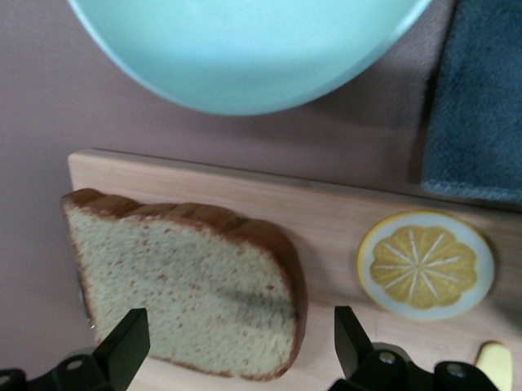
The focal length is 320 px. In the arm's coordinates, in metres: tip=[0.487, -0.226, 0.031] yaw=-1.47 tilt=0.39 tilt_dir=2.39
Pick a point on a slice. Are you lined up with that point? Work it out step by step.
Slice: pixel (214, 274)
Spot straight below the gripper: (246, 303)
Offset right in the image ≈ -0.018 m
Offset up in the image ≈ 0.015 m
Image right, in the arm's axes = (cos(yaw), sin(yaw)) = (cos(-1.47), sin(-1.47)) = (0.101, -0.995)
Image up, in the arm's axes = (-sin(yaw), cos(yaw)) = (0.995, 0.101)
Move = offset right × image right + offset up × image up = -0.018 × (0.101, -0.995) + 0.015 × (0.995, 0.101) = (0.013, 0.019) m
Goal = tip + move = (0.487, -0.226) + (0.013, 0.019) = (0.500, -0.207) m
Length of the move = √(0.013² + 0.019²) = 0.023 m
Lined up (within 0.02 m)? 0.023 ≥ 0.02, so no
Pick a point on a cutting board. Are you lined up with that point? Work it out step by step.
Cutting board: pixel (327, 219)
Spot straight below the gripper: (246, 303)
Offset right in the image ≈ 0.038 m
Offset up in the image ≈ 0.047 m
Image right, in the arm's axes = (cos(yaw), sin(yaw)) = (cos(-1.47), sin(-1.47)) = (0.101, -0.995)
Image up, in the arm's axes = (-sin(yaw), cos(yaw)) = (0.995, 0.101)
Move = offset right × image right + offset up × image up = 0.038 × (0.101, -0.995) + 0.047 × (0.995, 0.101) = (0.051, -0.033) m
Goal = tip + move = (0.487, -0.226) + (0.051, -0.033) = (0.538, -0.259) m
Length of the move = √(0.051² + (-0.033)²) = 0.061 m
Lined up (within 0.02 m)? 0.061 ≥ 0.02, so no
